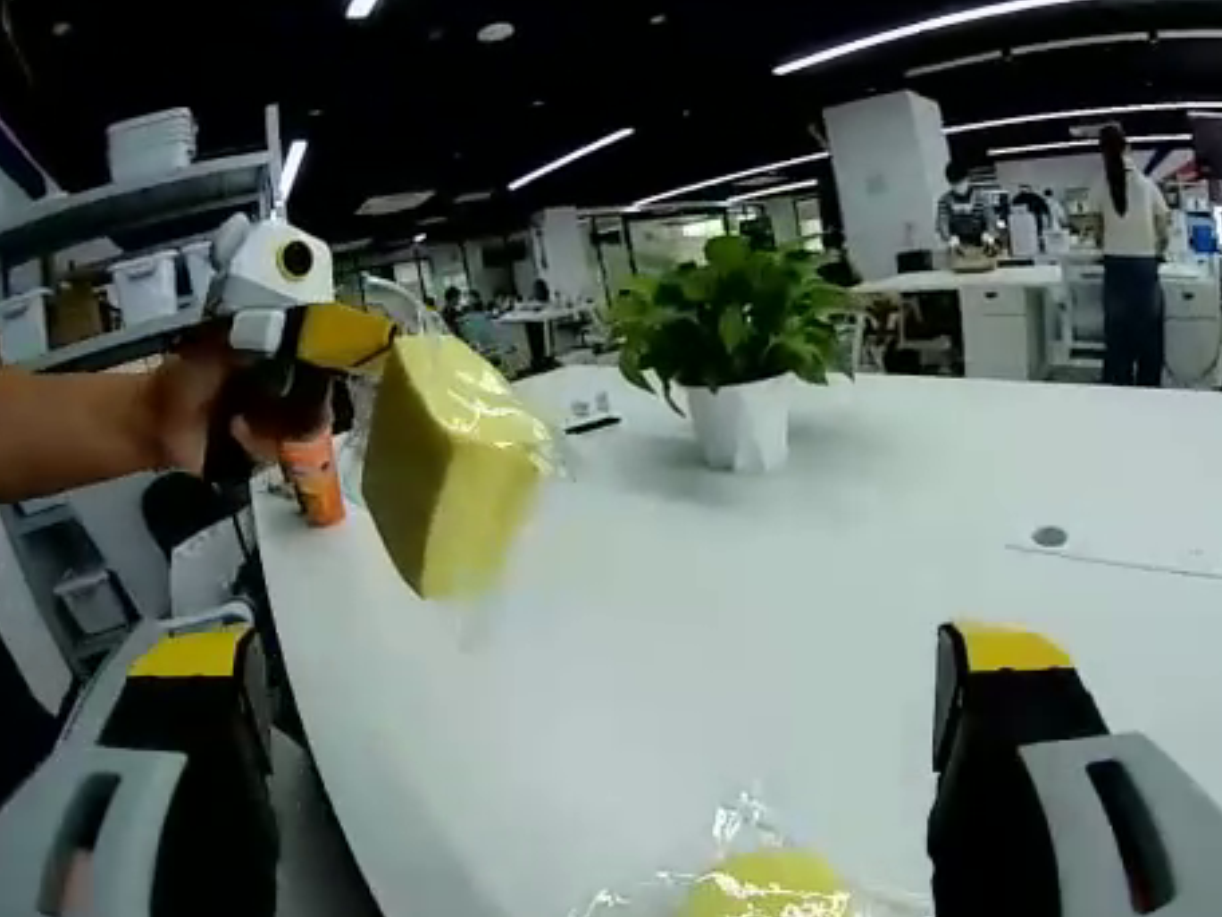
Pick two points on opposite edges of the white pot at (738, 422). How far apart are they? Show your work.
Physical size ≈ 12.6 cm
Edge pixels: (697, 434), (785, 421)
Size in the image = sqrt((785 - 697)^2 + (434 - 421)^2) = 89 px
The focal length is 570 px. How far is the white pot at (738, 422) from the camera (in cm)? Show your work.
Distance from the camera = focal length * physical size / size in the image = 570 * 12.6 / 89 = 80.7 cm
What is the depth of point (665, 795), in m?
0.278
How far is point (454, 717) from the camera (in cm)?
37.8
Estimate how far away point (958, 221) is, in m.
3.535
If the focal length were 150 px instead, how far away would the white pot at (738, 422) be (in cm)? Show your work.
Distance from the camera = focal length * physical size / size in the image = 150 * 12.6 / 89 = 21.2 cm
